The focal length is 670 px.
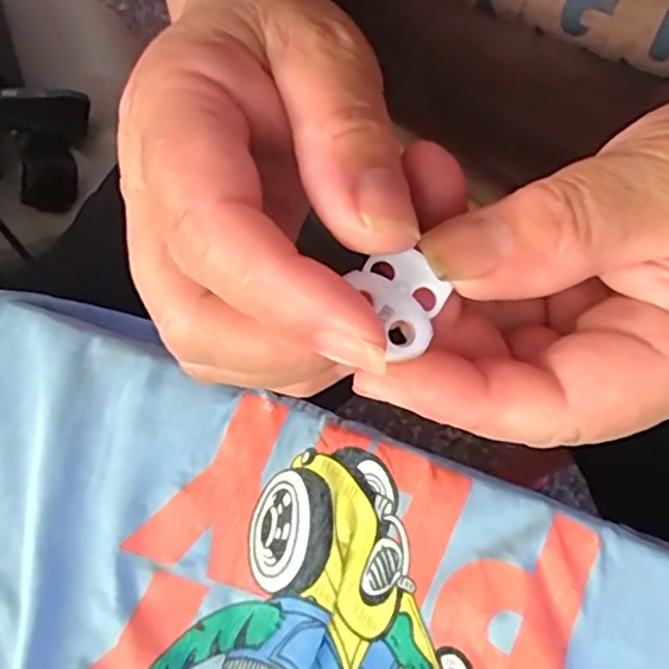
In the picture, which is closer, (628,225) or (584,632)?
(628,225)

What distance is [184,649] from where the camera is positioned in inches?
8.61

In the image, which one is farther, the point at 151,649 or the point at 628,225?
the point at 151,649

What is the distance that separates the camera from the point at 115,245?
1.811 ft

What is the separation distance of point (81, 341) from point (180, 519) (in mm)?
74

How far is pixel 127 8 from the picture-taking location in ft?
3.09

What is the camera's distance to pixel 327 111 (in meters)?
0.14

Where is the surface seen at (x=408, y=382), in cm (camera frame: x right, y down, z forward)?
(1.5, 1.0, 13.4)

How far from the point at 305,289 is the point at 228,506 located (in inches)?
5.08

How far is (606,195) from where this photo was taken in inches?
5.38

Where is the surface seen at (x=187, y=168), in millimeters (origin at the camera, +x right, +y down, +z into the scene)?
(-28, -32, 129)

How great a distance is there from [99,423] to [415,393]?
145 millimetres

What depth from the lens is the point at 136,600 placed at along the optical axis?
8.73 inches

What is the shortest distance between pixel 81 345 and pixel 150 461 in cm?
5.0

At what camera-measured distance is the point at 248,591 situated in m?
0.22

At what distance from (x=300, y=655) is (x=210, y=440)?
0.08m

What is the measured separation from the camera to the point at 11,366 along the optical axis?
0.24 metres

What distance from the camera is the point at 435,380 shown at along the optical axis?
0.434 ft

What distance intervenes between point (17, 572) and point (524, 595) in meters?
0.17

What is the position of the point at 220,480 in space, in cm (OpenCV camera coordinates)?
(-3.9, 5.0, 23.2)
